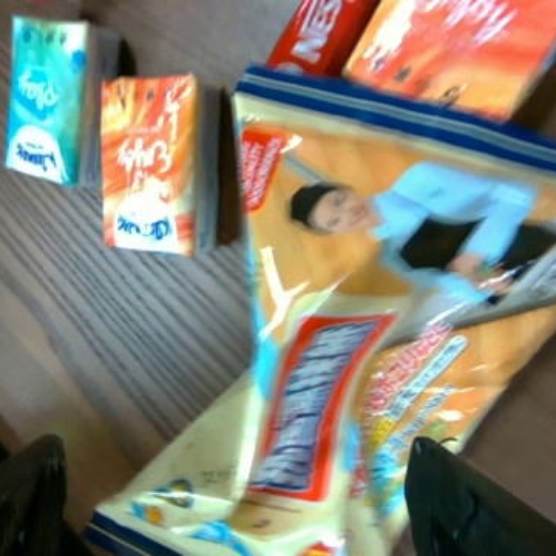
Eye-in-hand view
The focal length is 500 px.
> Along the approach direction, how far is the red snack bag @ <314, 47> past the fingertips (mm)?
The red snack bag @ <314, 47> is 125 mm ahead.
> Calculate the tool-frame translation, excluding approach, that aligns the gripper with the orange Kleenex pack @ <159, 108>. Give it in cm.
The sideways and vertical offset from the gripper's axis to the orange Kleenex pack @ <159, 108> is 3.2 cm left and 4.9 cm up.
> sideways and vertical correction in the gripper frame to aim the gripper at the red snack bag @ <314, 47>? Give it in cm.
Aligning the claw with the red snack bag @ <314, 47> in the gripper's own frame takes 2.7 cm right and 7.2 cm up.
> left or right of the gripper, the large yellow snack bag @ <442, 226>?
From what I can see, right.
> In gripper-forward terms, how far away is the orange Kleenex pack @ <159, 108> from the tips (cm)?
The orange Kleenex pack @ <159, 108> is 14.2 cm ahead.
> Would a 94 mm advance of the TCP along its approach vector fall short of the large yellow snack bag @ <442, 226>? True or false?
false
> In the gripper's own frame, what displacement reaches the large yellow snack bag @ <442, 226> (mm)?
The fingertips will meet the large yellow snack bag @ <442, 226> after a gripper-frame move of 60 mm right, 24 mm up and 68 mm forward.
